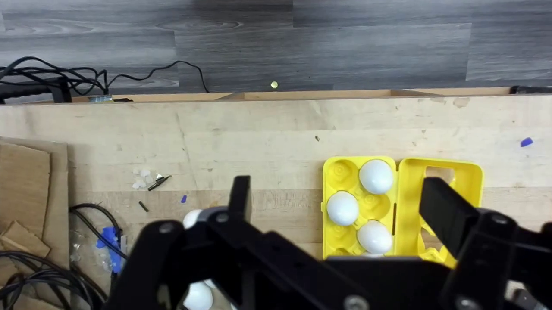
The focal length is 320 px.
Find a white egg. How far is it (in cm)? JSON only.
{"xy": [374, 173], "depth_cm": 43.0}
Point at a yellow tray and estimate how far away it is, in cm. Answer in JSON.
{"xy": [390, 208], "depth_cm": 46.0}
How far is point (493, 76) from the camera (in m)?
1.342
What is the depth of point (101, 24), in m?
1.328
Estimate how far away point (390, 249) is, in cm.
47.9
